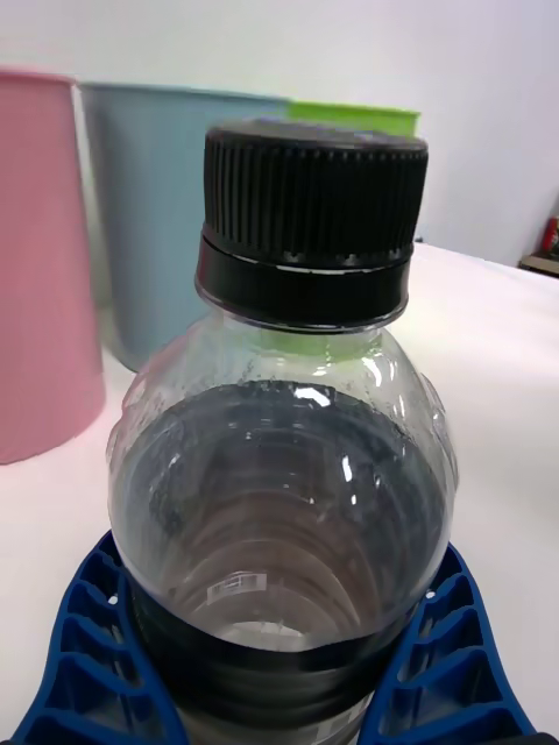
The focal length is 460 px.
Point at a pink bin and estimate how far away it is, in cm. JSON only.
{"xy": [51, 376], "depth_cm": 29.7}
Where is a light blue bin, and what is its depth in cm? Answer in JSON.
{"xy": [146, 158], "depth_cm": 31.1}
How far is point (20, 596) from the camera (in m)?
0.220
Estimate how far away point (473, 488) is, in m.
0.306
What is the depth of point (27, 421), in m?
0.295
